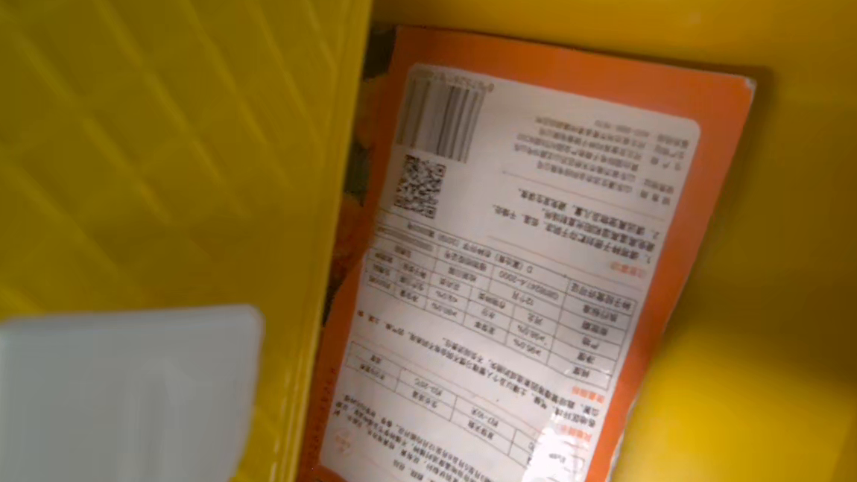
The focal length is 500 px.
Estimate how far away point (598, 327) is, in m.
0.13
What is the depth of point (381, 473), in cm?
16.8
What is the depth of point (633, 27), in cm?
11.4
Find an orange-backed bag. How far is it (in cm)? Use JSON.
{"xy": [551, 158], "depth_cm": 13.6}
